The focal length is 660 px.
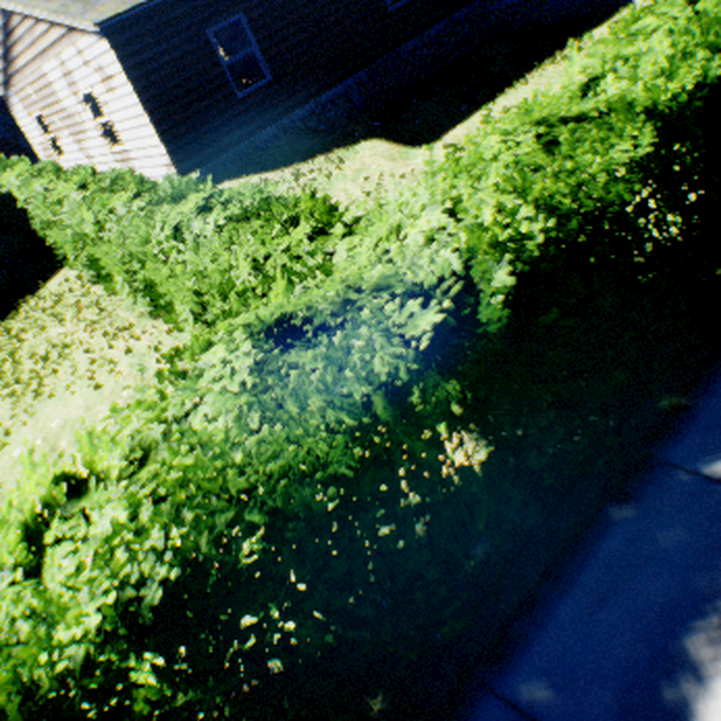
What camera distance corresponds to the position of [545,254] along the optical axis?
13.3ft

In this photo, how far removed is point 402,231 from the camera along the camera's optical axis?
14.1 feet

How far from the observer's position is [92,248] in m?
9.77

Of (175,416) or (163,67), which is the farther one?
(163,67)

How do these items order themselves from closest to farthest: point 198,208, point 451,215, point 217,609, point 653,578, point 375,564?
point 217,609 → point 375,564 → point 653,578 → point 451,215 → point 198,208

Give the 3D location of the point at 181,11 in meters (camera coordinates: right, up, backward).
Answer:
(-3.66, 7.16, -12.33)

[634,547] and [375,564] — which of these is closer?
[375,564]

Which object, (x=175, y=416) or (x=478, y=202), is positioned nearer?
(x=175, y=416)

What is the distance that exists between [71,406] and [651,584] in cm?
707

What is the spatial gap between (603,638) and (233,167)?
1220 cm

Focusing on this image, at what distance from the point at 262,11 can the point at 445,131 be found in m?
5.24

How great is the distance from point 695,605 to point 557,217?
2.19m

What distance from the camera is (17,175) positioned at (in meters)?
14.2

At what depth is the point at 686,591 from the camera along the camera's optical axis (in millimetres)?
3989

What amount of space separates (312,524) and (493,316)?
4.98 feet

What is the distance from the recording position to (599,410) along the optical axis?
4.89 meters

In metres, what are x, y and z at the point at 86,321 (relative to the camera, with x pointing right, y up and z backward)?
(-4.48, 0.65, -10.41)

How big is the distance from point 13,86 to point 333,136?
10.9 metres

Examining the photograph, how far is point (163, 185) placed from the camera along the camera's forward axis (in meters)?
9.30

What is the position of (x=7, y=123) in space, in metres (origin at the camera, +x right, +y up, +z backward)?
(-13.80, 9.18, -23.35)

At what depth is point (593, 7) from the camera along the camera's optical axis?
15427 millimetres

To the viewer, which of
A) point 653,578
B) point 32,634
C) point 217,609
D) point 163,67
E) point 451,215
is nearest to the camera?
point 32,634

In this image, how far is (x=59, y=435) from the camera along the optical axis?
8167 mm
